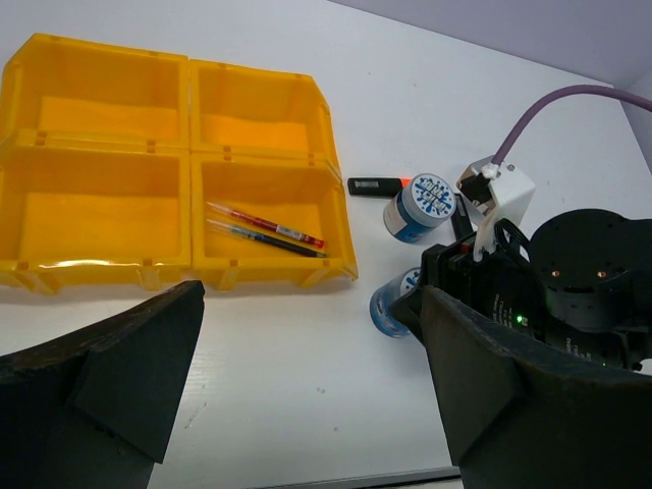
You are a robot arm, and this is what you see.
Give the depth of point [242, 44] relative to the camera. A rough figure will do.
about 56 cm
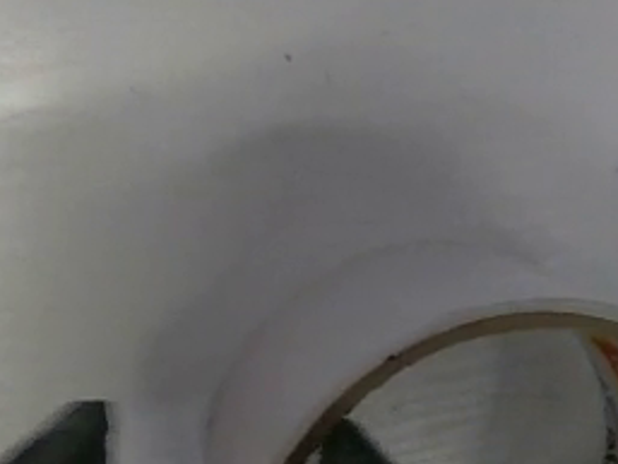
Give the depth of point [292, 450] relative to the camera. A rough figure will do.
about 13 cm
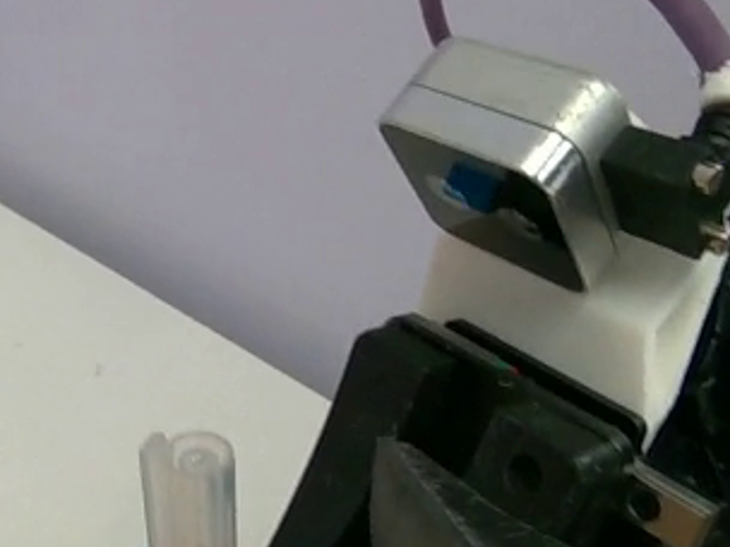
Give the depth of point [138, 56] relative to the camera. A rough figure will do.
about 78 cm
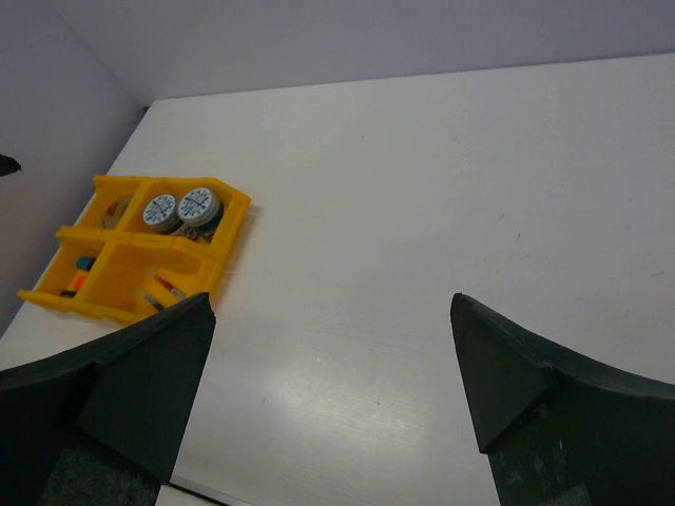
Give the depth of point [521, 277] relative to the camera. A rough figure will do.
about 49 cm
